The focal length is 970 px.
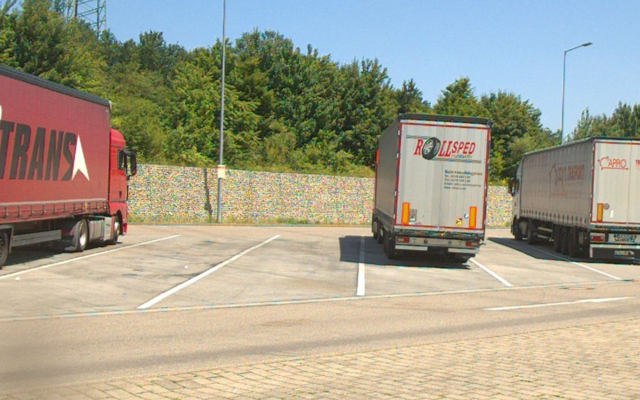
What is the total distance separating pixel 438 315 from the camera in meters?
14.8

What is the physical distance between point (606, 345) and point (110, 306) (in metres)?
8.37

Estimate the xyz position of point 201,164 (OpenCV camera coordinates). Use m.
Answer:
(-6.15, -1.75, 50.99)

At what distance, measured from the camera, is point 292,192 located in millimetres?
52589

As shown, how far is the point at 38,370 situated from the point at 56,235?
1550 cm

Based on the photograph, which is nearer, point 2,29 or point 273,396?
point 273,396

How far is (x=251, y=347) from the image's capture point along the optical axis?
10730 millimetres

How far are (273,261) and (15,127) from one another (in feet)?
26.1

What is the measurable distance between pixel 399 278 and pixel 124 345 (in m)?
12.1

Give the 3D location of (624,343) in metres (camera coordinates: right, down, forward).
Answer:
(3.44, 1.55, 10.75)

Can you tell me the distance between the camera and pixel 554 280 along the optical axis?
23.9 meters

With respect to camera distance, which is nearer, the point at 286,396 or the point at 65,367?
the point at 286,396

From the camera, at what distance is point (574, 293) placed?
19.9 m

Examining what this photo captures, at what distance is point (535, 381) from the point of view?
27.5ft

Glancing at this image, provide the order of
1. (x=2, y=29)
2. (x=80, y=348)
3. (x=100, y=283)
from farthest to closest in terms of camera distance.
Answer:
(x=2, y=29), (x=100, y=283), (x=80, y=348)

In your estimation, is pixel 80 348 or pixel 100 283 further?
pixel 100 283

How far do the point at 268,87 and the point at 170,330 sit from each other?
4557 cm

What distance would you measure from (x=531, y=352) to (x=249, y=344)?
10.5 feet

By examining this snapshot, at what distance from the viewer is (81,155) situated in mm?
25823

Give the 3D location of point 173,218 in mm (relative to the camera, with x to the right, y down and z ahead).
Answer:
(-7005, 858, 47061)

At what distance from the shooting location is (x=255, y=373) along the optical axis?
8.34 metres

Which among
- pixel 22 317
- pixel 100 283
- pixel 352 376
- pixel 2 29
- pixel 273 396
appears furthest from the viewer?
pixel 2 29

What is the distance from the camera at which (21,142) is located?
21396mm
